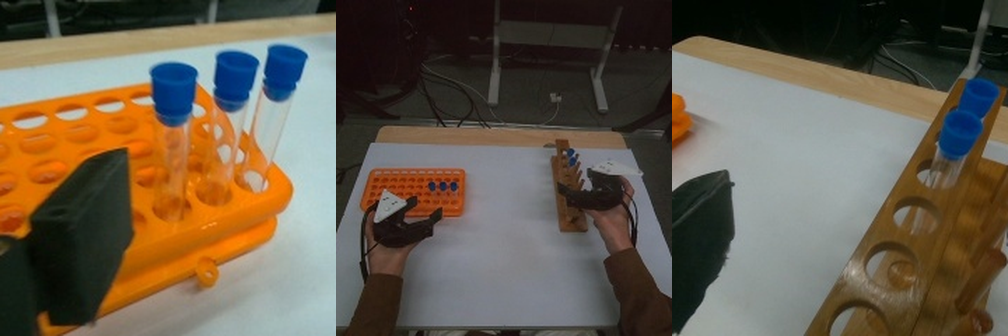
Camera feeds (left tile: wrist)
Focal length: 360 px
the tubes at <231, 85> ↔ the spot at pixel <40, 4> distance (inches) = 85.9
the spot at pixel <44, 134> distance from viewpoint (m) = 0.205
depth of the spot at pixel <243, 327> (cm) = 17.8
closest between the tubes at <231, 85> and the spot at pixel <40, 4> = tubes at <231, 85>
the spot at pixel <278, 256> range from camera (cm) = 20.7
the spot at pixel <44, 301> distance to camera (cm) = 7.5
